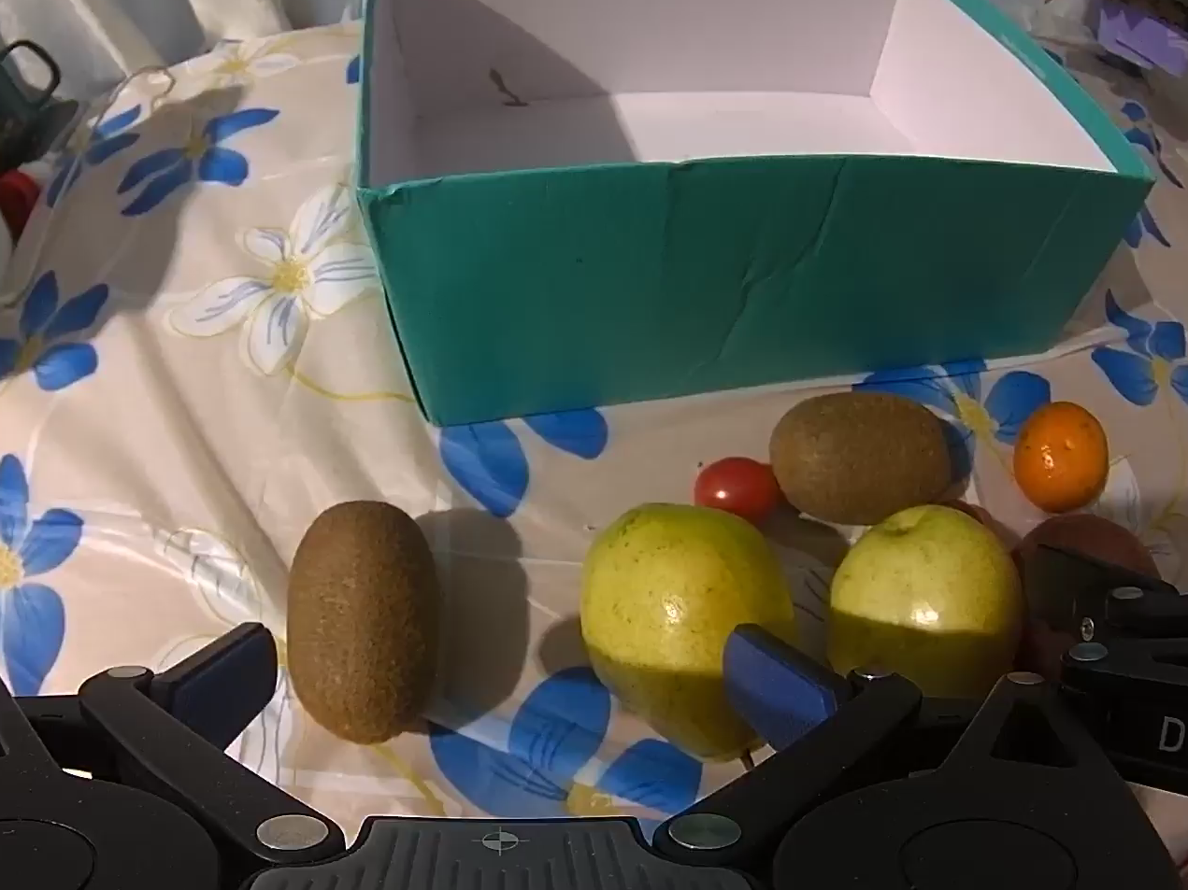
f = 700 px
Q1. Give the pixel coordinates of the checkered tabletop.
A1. no checkered tabletop in this image

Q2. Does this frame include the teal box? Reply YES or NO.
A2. YES

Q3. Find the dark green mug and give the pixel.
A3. <15, 83>

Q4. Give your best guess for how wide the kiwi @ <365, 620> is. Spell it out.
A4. four centimetres

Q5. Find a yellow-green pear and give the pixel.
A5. <683, 611>

